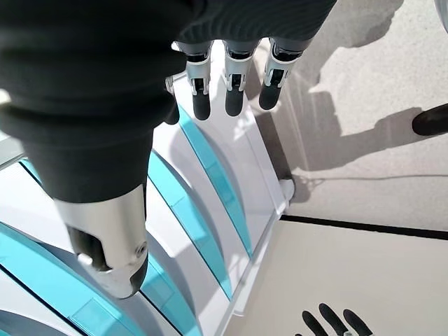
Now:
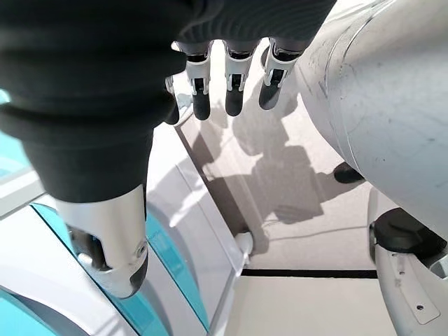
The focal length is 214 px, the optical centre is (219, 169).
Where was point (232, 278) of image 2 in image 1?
[273, 220]
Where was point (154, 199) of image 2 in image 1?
[209, 128]
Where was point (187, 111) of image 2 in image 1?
hidden
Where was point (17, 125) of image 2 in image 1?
on the gripper
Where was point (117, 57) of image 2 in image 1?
on the gripper
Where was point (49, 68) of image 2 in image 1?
on the gripper
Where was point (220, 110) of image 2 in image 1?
hidden
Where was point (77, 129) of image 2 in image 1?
on the gripper
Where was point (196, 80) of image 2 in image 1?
on the gripper
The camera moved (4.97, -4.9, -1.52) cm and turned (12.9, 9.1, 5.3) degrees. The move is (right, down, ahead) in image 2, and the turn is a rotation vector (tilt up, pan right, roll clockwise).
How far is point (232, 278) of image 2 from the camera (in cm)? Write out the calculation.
In image 1: (273, 220)
Lens distortion: small
With the camera's turn undone = (273, 220) rotated by (-12.9, -9.1, -5.3) degrees = (248, 268)
Parallax in x = 248 - 232 = 16 px
Pixels from centre = 248 - 219 = 29 px
Depth = (focal length * move right - pixels from centre * move ahead) / parallax = (214 * 4.97 - 29 * (-1.52)) / 16 = (1063.58 - (-44.08)) / 16 = 1107.66 / 16 = 69.2 cm
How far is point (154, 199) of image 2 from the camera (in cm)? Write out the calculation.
In image 1: (209, 128)
Lens distortion: small
With the camera's turn undone = (209, 128) rotated by (-12.9, -9.1, -5.3) degrees = (173, 179)
Parallax in y = 179 - 199 = -20 px
Pixels from centre = 179 - 169 = 10 px
Depth = (focal length * move down - pixels from centre * move ahead) / parallax = (214 * (-4.9) - 10 * (-1.52)) / (-20) = (-1048.6 - (-15.2)) / (-20) = -1033.4 / (-20) = 51.7 cm
